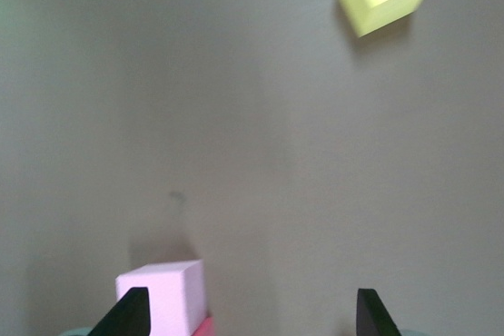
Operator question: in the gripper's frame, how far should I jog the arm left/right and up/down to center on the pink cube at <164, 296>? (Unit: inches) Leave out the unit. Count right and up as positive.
(-3.4, -2.2)
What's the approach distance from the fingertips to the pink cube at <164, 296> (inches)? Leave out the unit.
5.4
